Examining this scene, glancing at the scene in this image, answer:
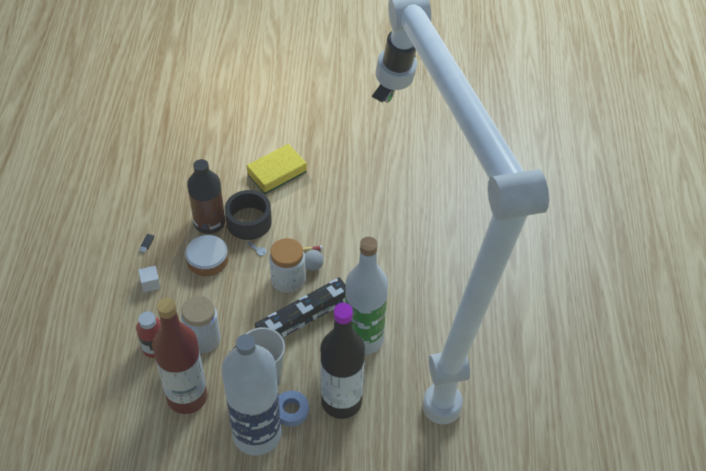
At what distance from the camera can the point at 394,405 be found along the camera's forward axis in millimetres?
1874

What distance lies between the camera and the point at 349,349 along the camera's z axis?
1.693 meters

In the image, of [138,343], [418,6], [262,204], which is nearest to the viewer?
[418,6]

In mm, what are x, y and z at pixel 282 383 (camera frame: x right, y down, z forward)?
(-133, 277, 1897)

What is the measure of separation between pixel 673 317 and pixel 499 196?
3.101 feet

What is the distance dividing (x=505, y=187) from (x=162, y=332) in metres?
0.729

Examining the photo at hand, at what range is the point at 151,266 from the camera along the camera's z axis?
201.4 cm

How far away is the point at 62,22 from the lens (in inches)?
98.48

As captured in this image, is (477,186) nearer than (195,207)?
No

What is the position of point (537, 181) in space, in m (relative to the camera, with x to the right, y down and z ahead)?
(0.219, -0.064, 1.205)

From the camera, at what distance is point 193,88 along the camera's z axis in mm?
2368

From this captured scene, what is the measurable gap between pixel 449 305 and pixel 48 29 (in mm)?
1231

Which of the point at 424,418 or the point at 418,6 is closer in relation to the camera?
the point at 418,6

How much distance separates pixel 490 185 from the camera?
1.232 m

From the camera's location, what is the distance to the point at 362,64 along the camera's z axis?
2.428 metres

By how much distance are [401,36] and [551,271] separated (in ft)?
2.090

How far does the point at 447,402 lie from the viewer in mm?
1814
